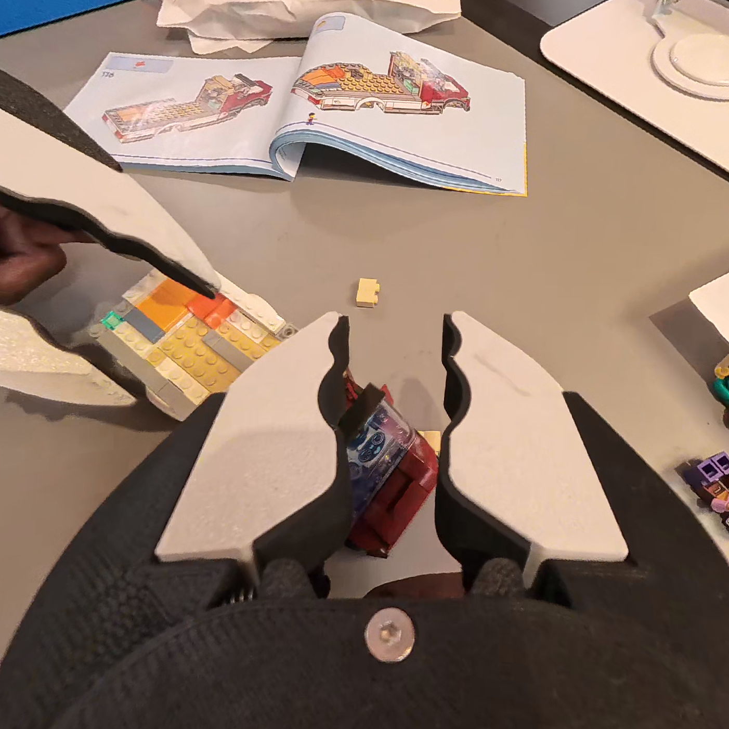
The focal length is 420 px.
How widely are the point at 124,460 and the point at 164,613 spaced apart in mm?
189

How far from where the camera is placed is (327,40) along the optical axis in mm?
285

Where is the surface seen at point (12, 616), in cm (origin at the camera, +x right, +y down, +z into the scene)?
(-15.0, 10.8, 20.1)

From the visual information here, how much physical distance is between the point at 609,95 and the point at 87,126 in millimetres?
395

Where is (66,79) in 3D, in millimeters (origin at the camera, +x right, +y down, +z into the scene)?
(-246, -240, 363)

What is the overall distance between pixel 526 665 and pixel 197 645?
3.8 centimetres

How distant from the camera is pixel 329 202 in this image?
280 millimetres

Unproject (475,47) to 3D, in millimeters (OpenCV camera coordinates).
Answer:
(96, -268, 334)

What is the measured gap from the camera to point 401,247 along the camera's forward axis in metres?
0.26

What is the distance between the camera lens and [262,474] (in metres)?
0.08

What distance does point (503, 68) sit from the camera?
32.0 cm

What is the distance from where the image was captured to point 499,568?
0.06 m

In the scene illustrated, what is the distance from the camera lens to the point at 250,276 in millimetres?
262

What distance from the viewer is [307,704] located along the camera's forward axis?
0.05 metres

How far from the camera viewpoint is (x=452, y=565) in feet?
0.61
